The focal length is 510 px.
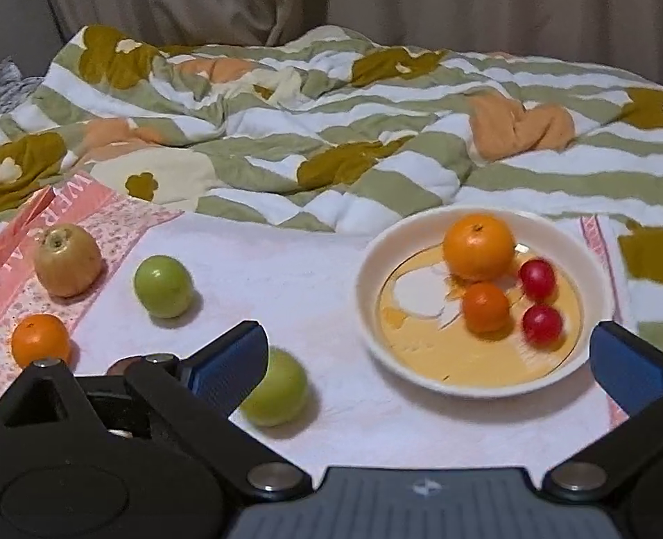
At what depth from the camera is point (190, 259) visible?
0.501m

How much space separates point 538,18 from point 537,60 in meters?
0.172

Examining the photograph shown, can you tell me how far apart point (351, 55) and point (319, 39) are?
5.66 inches

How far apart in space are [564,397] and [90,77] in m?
1.288

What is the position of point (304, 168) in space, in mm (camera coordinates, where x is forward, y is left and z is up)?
(909, 50, 178)

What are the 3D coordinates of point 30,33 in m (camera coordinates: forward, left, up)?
(1.445, 1.091, 0.752)

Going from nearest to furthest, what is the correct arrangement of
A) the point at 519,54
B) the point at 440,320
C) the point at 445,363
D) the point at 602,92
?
the point at 445,363
the point at 440,320
the point at 602,92
the point at 519,54

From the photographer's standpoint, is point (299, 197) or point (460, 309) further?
point (299, 197)

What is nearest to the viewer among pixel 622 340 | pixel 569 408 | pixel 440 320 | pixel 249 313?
pixel 622 340

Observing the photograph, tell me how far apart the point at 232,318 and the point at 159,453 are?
37.7cm

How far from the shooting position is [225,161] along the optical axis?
932mm

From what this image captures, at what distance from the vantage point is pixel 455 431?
13.03 inches

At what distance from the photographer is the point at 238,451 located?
0.069m

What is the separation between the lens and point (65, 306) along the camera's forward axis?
1.540ft

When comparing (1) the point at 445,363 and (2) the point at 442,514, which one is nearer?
(2) the point at 442,514

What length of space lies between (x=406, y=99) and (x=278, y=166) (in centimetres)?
35.2

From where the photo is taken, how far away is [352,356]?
1.282 ft

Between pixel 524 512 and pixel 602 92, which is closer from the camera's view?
pixel 524 512

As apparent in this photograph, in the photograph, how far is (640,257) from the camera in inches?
22.03

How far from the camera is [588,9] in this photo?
3.925 ft

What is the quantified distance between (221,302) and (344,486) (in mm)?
403

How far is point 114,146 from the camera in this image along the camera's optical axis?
103.0cm

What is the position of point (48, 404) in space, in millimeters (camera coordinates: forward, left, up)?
(84, 53, -26)
